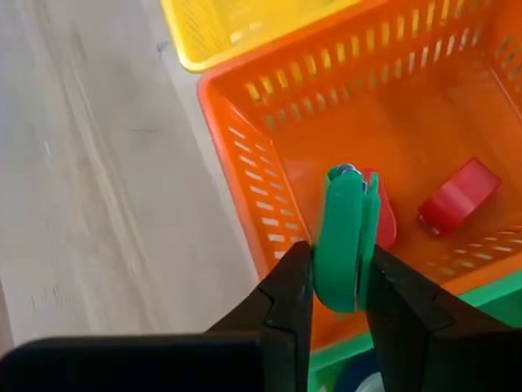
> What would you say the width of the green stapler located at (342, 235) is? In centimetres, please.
1.5cm
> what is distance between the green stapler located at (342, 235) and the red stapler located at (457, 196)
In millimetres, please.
85mm
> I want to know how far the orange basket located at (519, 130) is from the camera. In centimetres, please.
17.3cm
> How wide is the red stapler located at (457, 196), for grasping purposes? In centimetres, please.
1.7cm
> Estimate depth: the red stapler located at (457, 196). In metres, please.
0.151m
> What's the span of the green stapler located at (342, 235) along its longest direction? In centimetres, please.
3.7cm
